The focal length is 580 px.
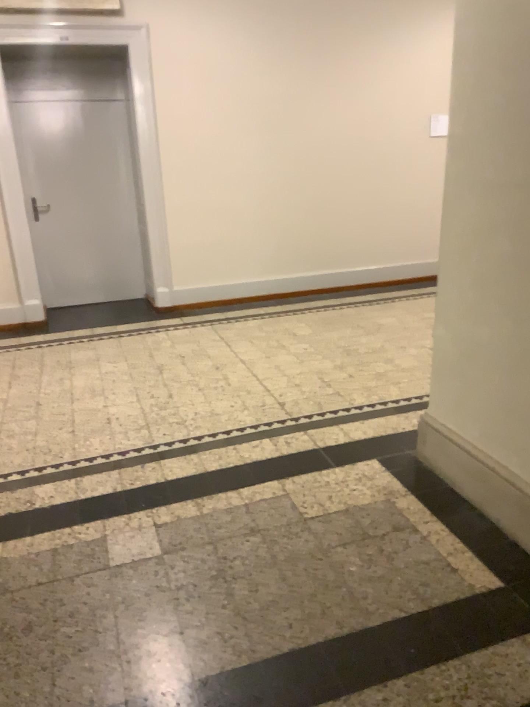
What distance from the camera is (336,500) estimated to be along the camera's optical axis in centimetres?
257

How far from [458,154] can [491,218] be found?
1.03 feet

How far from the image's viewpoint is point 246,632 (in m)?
1.88

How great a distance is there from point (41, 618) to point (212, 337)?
10.0 feet

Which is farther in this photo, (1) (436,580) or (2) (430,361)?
(2) (430,361)

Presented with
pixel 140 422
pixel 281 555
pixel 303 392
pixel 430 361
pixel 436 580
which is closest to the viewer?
pixel 436 580

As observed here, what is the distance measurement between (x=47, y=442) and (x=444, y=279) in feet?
7.35

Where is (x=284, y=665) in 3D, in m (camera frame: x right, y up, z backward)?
(0.06, -0.97, -1.76)

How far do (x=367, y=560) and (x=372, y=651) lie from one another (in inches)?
16.3

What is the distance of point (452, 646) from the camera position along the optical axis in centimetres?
180

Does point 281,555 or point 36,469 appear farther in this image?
point 36,469

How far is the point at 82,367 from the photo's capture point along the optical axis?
4.28m

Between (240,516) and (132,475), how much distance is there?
646 millimetres

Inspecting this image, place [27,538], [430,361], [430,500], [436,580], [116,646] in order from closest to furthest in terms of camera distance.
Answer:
[116,646]
[436,580]
[27,538]
[430,500]
[430,361]

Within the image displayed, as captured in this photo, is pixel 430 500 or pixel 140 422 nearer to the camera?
pixel 430 500

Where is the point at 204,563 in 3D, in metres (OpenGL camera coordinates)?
(-0.23, -0.83, -2.20)

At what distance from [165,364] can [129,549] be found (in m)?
2.10

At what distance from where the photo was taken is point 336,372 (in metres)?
3.97

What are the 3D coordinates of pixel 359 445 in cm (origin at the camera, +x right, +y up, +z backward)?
(50, -52, -303)

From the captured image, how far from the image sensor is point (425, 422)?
9.25ft

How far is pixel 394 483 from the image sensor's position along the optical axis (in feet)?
8.76

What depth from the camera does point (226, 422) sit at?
3.32m

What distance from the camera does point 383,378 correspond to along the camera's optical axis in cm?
386
